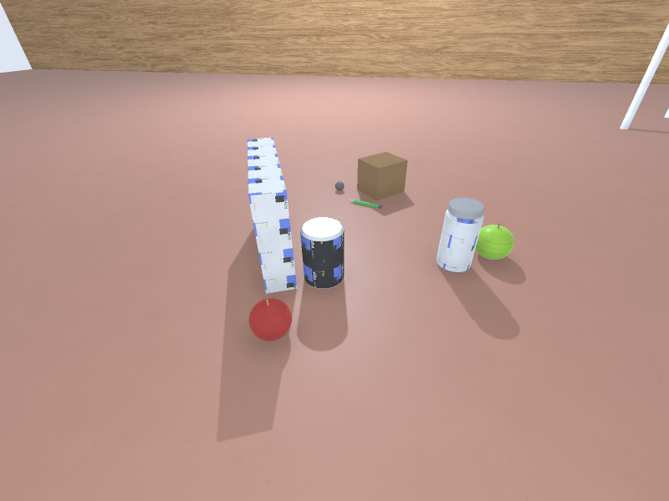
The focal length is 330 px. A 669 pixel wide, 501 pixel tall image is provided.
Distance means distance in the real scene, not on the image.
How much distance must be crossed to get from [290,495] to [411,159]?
3.378 ft

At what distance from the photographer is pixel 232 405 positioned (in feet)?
1.348

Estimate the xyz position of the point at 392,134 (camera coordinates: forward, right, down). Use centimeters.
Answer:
(138.0, 24.5, -48.8)

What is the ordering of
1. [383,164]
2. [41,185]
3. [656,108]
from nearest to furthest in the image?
[383,164] < [41,185] < [656,108]

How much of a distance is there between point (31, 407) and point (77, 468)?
12.5 cm

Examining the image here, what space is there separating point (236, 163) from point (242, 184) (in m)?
0.191

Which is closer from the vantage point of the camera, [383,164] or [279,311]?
[279,311]

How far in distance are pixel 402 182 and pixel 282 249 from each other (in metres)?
0.489

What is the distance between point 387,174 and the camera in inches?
33.43

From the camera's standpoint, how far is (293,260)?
0.552m

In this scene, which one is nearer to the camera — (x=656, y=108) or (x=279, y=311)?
(x=279, y=311)

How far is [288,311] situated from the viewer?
485 mm

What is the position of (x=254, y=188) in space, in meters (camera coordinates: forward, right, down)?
(0.490, -0.120, -0.093)

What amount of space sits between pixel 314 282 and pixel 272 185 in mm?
185

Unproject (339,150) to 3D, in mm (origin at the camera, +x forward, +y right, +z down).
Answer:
(1220, 20, -372)

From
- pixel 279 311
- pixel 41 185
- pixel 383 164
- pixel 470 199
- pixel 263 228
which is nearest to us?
pixel 279 311

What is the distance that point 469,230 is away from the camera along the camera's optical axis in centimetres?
56.0

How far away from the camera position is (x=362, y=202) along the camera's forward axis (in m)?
0.850

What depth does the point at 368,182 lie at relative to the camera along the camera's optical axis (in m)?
0.879

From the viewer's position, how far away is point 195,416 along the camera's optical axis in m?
0.400

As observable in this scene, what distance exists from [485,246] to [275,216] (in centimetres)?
39.9

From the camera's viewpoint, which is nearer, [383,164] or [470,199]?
[470,199]

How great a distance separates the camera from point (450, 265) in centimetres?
60.7
